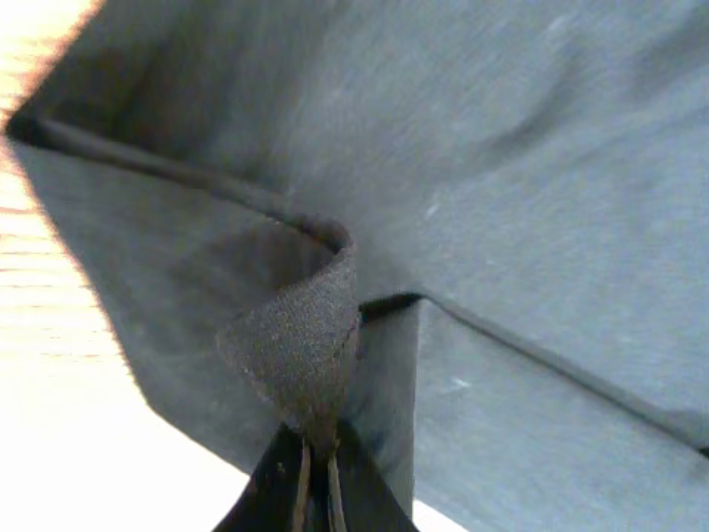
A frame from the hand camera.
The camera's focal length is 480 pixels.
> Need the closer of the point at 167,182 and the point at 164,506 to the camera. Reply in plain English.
Looking at the point at 167,182 and the point at 164,506, what sits nearer the lens is the point at 167,182.
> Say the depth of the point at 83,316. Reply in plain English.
Along the camera's viewing axis, the point at 83,316 is 0.176 m out.
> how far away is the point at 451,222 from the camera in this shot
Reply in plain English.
The depth of the point at 451,222 is 0.188 m.
